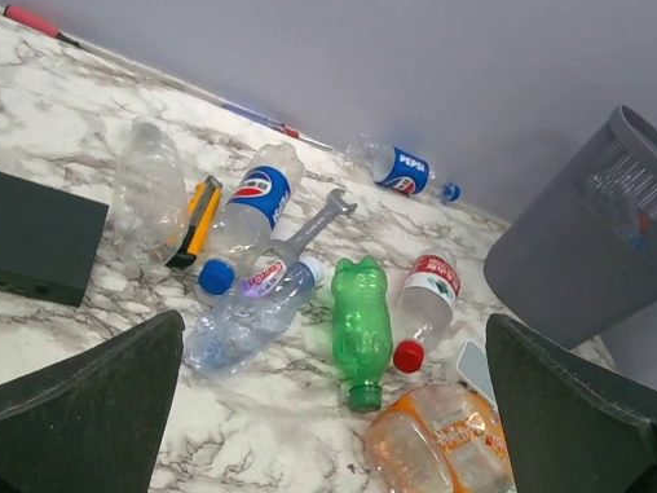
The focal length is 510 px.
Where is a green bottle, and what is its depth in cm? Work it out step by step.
Position in the image: (362, 338)
Edge pixels: (361, 260), (364, 412)
Size in pixels = √((364 - 361)² + (412 - 260)²) = 152 px
Real size ≈ 15.8 cm
Distance from the camera = focal length × real size / size in pixels = 510 × 15.8 / 152 = 53.0 cm
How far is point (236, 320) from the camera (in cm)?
46.1
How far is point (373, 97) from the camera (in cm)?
77.5
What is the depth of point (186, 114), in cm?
65.5
